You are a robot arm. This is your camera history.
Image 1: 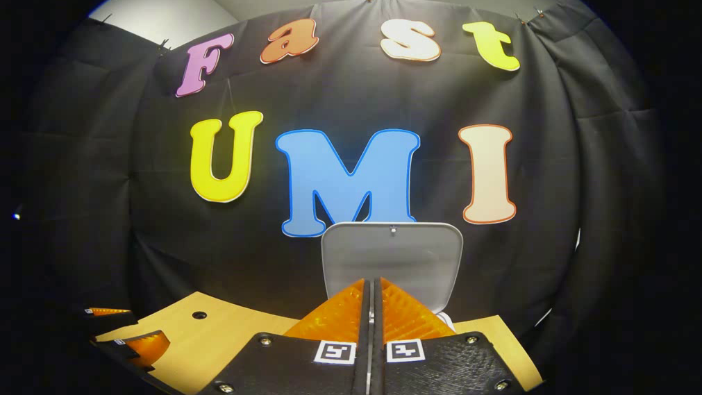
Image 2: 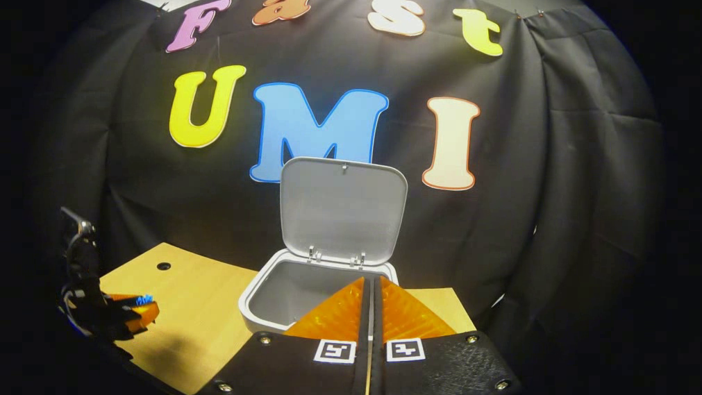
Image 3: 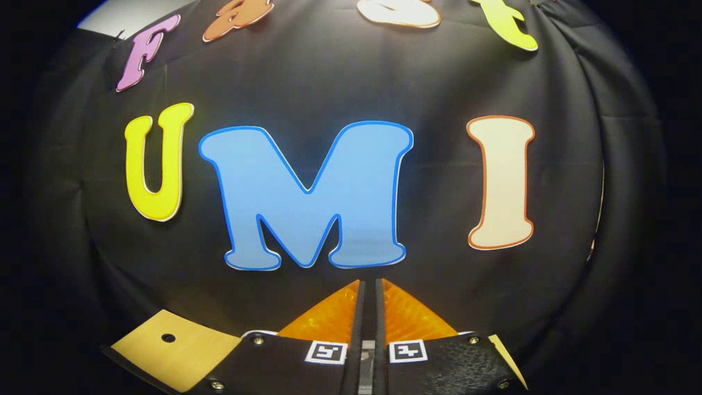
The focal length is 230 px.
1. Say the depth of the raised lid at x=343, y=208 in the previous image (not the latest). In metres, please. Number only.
0.333
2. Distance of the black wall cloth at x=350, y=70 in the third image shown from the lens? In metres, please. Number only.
0.303
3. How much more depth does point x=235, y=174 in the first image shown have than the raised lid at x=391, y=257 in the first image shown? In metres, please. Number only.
0.273
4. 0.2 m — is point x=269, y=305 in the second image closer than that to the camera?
No
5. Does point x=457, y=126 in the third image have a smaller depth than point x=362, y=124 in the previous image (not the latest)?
Yes
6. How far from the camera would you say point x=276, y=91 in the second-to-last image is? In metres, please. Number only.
0.492
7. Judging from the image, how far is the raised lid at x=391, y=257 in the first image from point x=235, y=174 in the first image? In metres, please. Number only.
0.483
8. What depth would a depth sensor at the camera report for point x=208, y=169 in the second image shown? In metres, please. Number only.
0.557
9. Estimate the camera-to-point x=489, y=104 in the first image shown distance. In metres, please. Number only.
0.476
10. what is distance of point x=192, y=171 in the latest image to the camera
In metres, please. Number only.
0.331
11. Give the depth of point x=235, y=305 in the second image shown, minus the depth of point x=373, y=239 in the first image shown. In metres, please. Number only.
0.201
